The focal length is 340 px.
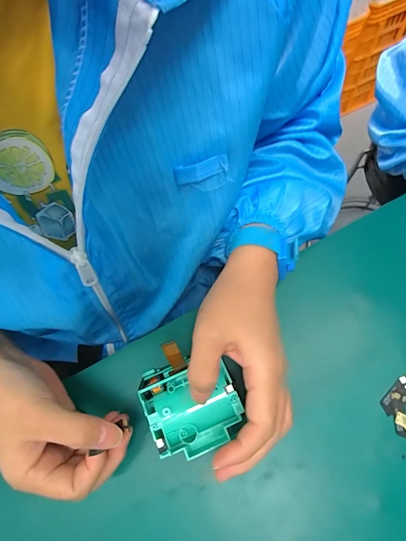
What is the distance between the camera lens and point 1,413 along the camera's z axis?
0.758 feet

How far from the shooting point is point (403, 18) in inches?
41.01

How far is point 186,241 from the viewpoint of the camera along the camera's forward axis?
28.4cm

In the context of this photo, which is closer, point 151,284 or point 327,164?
point 151,284

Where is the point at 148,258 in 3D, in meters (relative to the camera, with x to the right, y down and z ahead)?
(-0.045, -0.009, 0.281)

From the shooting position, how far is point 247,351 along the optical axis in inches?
8.90

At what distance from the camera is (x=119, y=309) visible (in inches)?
11.69

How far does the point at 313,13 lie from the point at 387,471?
0.337 m

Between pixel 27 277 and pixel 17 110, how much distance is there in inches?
4.21

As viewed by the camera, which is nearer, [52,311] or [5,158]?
[5,158]

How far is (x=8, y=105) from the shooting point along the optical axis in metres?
0.194

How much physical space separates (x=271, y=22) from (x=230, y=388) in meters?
0.244

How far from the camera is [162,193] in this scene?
0.824 ft

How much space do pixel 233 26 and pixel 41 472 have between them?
0.308 m

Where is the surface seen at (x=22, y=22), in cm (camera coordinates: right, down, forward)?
(-8.9, -12.2, 17.3)

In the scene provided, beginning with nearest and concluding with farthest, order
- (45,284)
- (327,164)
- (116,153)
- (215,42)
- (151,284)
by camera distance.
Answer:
(215,42), (116,153), (45,284), (151,284), (327,164)

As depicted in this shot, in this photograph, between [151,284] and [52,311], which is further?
[151,284]

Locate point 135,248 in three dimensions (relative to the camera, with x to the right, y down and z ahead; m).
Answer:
(-0.053, -0.017, 0.265)

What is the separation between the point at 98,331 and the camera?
0.312 meters

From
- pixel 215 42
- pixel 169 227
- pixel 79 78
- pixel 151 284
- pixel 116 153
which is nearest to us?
pixel 79 78

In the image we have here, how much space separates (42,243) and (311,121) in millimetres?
259

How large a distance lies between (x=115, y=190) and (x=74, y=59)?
80mm

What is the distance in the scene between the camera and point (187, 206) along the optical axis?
26.3cm
